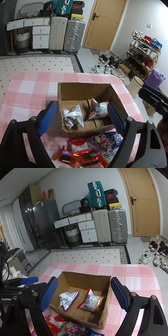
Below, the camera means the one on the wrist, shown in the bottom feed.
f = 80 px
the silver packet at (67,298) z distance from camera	0.24 metres
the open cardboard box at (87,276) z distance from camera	0.27 metres
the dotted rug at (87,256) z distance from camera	1.49 metres
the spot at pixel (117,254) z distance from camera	1.30 metres
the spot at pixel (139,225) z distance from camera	1.72 metres
